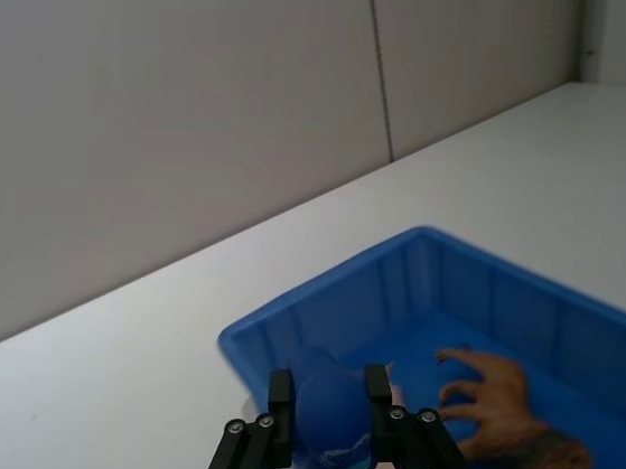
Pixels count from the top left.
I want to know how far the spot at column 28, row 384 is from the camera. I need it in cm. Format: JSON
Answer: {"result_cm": 35.9}
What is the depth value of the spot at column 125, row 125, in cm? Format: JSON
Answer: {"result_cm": 43.9}
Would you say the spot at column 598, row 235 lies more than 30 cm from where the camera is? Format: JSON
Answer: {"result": true}
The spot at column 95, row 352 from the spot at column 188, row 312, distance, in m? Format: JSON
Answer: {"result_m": 0.086}
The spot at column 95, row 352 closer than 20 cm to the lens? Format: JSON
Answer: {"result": false}
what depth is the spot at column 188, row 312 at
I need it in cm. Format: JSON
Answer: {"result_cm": 41.0}
